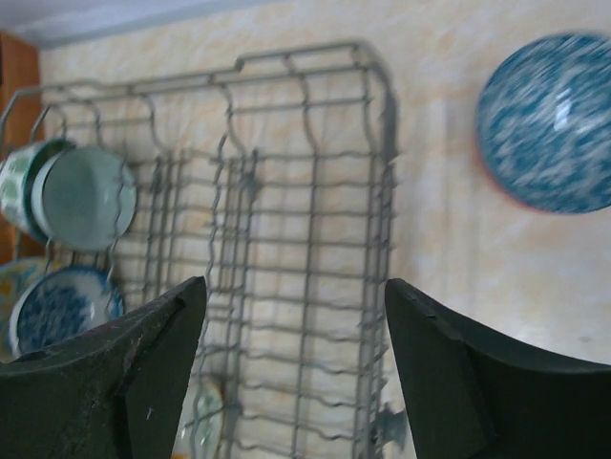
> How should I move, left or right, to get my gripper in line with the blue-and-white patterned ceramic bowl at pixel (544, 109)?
right
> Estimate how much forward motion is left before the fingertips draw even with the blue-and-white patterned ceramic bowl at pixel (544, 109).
16.8 centimeters
